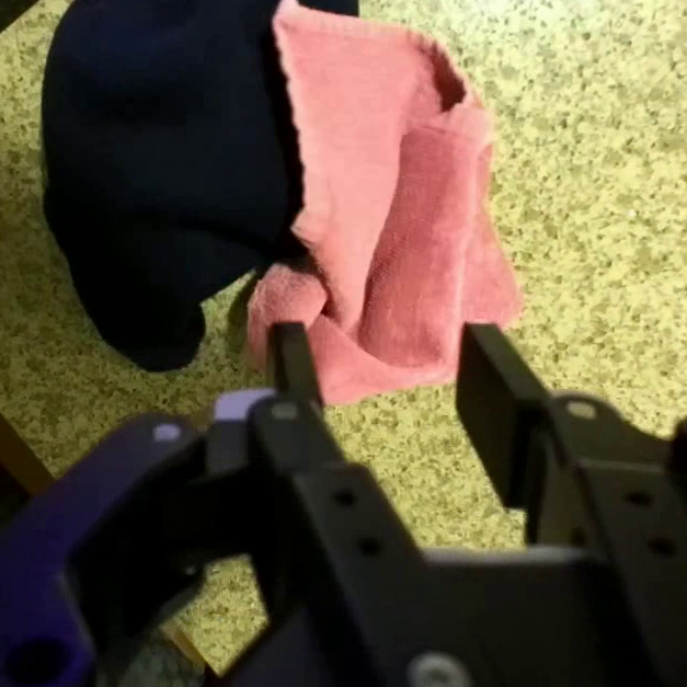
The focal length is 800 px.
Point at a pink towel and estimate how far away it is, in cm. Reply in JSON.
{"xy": [401, 277], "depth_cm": 36.7}
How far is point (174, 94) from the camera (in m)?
0.330
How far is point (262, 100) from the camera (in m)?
0.334
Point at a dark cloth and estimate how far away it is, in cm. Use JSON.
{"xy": [173, 190], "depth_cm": 34.5}
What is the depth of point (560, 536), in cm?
12.1
